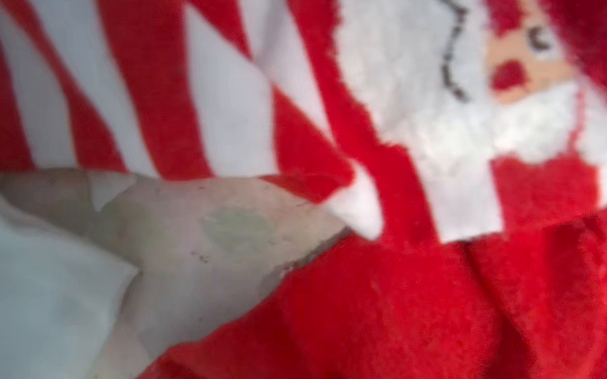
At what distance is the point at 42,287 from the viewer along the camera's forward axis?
0.084 meters

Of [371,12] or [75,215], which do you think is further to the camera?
[75,215]

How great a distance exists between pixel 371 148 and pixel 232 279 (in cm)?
5.3

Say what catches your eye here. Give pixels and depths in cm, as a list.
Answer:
- red sock (438, 333): 8.6 cm

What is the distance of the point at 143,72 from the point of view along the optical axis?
0.238 ft

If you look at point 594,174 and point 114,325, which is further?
point 114,325

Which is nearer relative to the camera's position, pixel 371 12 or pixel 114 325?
pixel 371 12

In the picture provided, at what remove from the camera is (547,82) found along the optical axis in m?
0.062

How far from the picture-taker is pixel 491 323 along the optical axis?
0.278 ft

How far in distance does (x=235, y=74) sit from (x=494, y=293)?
0.267 ft

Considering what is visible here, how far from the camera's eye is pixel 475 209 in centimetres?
6.9

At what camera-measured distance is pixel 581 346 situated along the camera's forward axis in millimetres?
77

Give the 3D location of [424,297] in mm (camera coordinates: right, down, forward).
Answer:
(33, 28, 86)

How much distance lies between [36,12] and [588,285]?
0.140m

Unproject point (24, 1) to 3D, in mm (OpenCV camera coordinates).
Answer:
(-60, -37, 75)

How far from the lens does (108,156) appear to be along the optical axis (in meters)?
0.084

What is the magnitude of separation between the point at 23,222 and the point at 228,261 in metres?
0.052

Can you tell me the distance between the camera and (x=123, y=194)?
92mm
